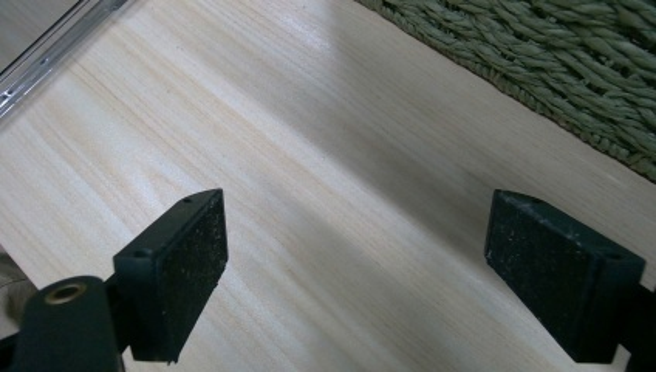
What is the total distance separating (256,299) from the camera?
12.4 cm

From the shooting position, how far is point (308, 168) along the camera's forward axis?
13.2cm

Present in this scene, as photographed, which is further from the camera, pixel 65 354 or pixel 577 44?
pixel 577 44

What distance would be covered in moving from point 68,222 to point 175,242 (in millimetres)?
108

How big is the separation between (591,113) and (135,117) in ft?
0.57

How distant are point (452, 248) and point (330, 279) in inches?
1.78

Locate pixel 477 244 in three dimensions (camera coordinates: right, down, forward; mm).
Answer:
(53, 21, 119)

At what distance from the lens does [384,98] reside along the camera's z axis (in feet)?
0.44

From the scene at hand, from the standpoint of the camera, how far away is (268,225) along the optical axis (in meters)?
0.13

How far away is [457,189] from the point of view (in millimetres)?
124

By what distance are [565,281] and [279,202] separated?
93mm

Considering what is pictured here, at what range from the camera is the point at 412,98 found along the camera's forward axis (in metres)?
0.13

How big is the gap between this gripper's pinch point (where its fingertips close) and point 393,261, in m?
0.03

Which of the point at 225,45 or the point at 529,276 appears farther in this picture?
the point at 225,45

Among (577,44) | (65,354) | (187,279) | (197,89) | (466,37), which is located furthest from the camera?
(197,89)

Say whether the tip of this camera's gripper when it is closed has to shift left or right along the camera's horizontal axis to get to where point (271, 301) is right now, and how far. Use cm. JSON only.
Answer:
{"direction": "left", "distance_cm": 2.9}

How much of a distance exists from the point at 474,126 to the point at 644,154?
2.05 inches

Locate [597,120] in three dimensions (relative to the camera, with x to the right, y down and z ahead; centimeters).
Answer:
(8.8, -2.1, 10.9)

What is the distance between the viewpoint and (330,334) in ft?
0.39

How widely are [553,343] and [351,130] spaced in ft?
0.33

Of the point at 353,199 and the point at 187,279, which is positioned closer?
the point at 187,279

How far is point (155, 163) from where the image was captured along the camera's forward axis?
141mm

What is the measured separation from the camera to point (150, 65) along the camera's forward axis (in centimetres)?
15.1

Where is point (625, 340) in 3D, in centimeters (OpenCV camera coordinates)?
(5.5, 2.8, 6.1)

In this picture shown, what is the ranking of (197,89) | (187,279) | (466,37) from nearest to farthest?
(187,279) → (466,37) → (197,89)

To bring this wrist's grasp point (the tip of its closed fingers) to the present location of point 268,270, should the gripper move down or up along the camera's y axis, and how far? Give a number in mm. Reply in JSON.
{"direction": "down", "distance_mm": 25}

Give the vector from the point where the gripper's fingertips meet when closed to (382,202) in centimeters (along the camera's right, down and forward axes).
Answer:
(1.2, 0.0, 1.4)
